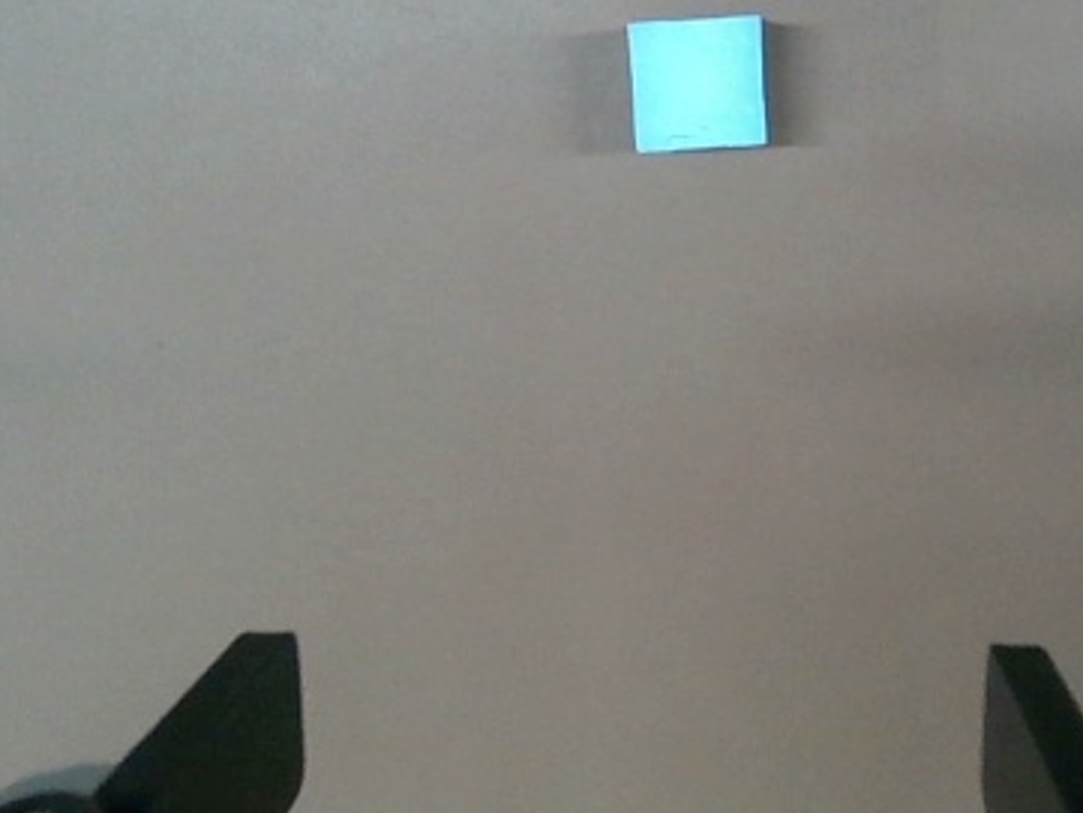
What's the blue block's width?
approx. 0.059 m
